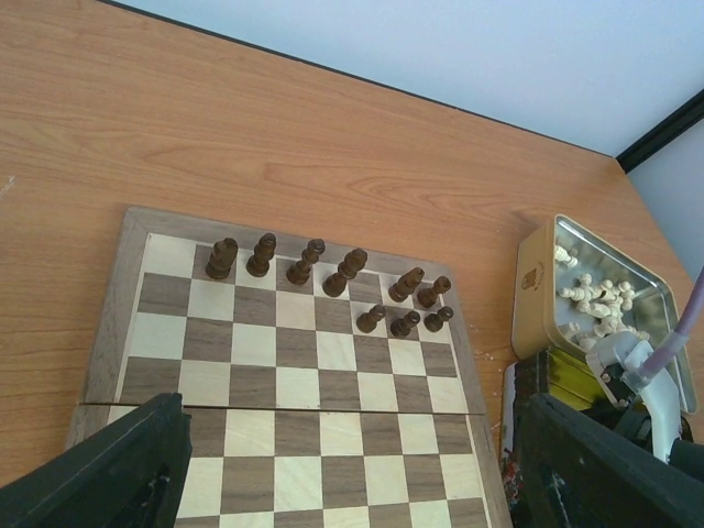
Q1. Compute the depth of the surface at (309, 103) in camera coordinates. No need to be exact.
A1. ~0.50 metres

Q2. Compute the depth of the surface at (109, 149) in camera coordinates. No need to be exact.
A2. ~0.36 metres

Q3. Compute the depth of the surface at (117, 479) in camera coordinates. No need to be exact.
A3. ~0.06 metres

Q4. Compute the depth of the surface at (255, 267) in camera coordinates. No need to be exact.
A4. ~0.32 metres

Q5. Compute the depth of the surface at (141, 471) in camera coordinates. No need to be exact.
A5. ~0.07 metres

